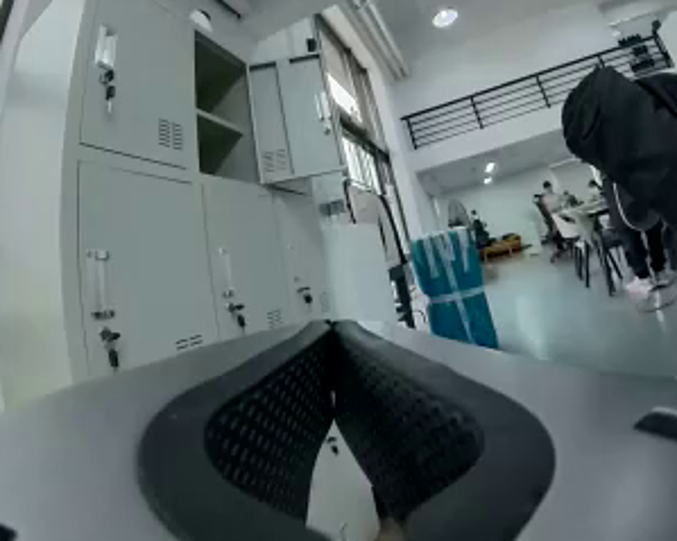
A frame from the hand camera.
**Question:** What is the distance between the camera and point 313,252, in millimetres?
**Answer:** 1155 millimetres

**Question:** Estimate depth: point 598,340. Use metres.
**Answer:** 1.963 metres

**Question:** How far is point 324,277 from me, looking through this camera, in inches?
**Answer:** 47.3 inches

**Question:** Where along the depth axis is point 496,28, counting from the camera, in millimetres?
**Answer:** 4714 millimetres

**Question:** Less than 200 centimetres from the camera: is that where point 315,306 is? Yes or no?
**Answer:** yes

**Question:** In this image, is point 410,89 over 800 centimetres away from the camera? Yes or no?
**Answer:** no

